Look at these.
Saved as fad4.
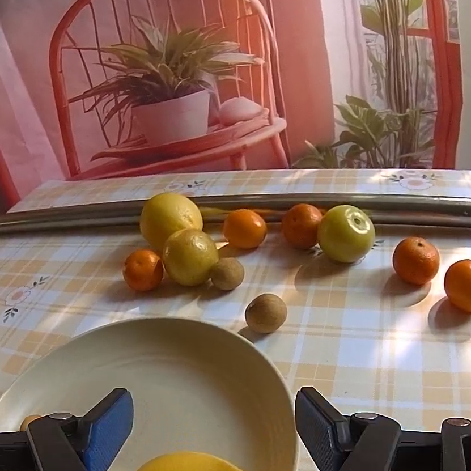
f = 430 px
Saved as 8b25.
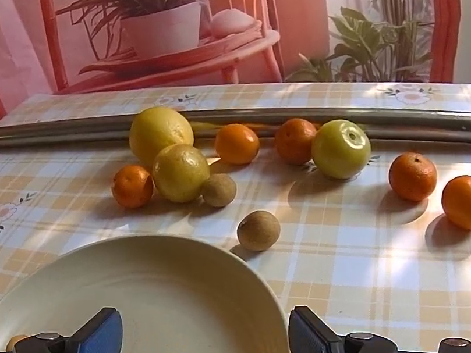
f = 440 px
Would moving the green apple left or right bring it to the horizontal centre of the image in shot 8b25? left
